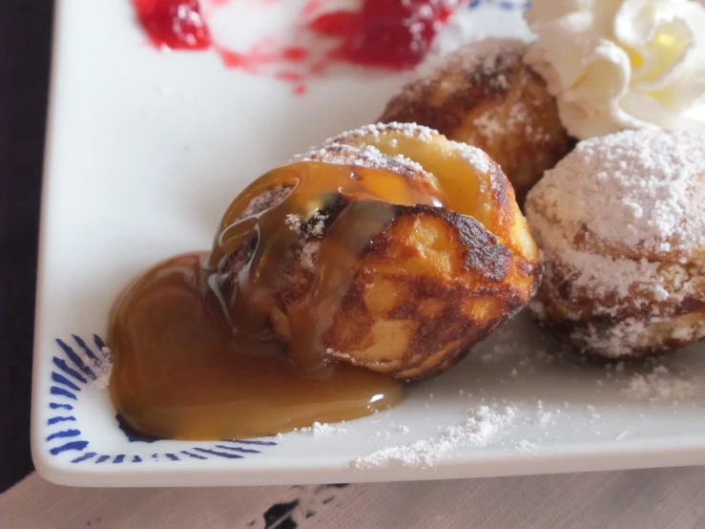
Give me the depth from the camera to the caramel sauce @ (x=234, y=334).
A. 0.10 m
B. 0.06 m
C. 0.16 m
C. 0.16 m
